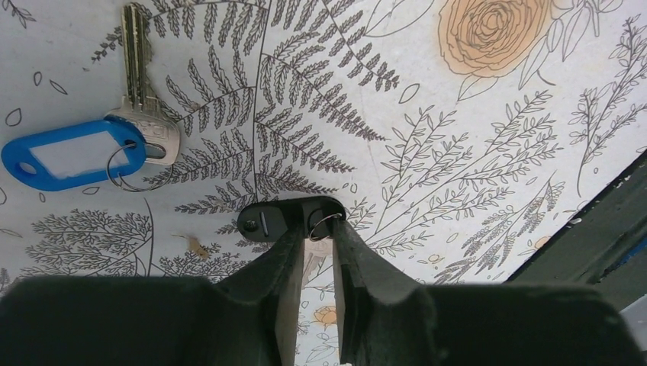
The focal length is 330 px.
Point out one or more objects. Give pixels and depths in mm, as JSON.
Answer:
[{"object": "floral-printed tablecloth", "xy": [473, 175], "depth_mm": 151}, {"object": "black-headed small metal key", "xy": [278, 220], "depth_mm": 146}, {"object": "bright blue plastic tag", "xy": [72, 152], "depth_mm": 115}]

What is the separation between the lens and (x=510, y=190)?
0.524 feet

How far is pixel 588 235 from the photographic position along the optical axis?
19.1cm

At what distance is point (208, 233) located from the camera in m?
0.15

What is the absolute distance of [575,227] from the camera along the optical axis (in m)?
0.18

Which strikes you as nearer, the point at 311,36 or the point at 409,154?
the point at 311,36

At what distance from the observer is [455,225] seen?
16.9 centimetres

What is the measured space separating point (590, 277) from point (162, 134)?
266mm

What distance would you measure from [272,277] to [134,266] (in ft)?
0.36

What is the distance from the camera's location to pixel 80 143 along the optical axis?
11.4 cm

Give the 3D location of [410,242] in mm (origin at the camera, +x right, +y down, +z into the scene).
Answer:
(45, 29, 172)

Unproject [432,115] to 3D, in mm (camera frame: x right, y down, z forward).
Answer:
(42, -28, 129)

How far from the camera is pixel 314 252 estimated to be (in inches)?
6.53

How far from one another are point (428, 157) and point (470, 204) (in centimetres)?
4.1

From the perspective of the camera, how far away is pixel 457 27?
0.11 m

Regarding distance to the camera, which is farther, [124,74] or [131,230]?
[131,230]

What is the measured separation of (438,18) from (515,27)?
0.03m

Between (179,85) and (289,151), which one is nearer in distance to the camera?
(179,85)
